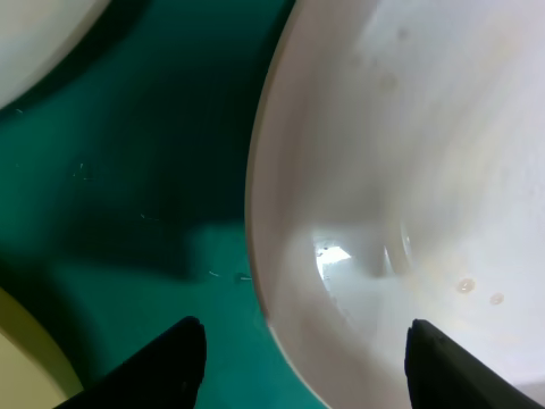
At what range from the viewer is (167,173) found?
10.1 centimetres

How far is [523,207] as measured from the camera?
0.103 meters

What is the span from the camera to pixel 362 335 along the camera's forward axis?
0.388ft

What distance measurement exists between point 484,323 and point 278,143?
0.093m

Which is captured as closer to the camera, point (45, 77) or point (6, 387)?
point (45, 77)

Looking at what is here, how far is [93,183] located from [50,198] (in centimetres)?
1.3

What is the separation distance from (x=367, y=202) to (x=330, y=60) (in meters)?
0.039

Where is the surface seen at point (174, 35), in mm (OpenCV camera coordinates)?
(-23, -40, 89)

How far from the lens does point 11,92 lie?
8.5cm

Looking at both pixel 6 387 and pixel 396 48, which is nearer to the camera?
pixel 396 48

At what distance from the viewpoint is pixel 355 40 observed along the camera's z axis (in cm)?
8.7

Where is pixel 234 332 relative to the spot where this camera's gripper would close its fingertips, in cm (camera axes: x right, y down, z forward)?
(-2.0, 0.7, 2.6)

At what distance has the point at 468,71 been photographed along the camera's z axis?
89 mm

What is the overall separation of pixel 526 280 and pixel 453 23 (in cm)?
8.4

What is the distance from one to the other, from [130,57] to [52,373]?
8.7 cm

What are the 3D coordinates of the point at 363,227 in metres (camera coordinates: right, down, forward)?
(0.027, 0.007, 0.105)

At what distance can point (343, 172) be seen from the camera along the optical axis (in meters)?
0.099

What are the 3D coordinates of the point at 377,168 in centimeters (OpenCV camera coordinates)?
(2.9, -1.0, 9.9)

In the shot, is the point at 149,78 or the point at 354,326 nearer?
the point at 149,78

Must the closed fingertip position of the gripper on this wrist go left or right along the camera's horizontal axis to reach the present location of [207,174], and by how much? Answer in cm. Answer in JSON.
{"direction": "left", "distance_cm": 2.5}

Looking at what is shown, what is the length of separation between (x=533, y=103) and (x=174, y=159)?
9.7cm

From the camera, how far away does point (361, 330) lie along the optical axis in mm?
118

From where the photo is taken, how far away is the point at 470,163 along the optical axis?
9.9 centimetres

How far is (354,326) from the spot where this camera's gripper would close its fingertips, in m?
0.030
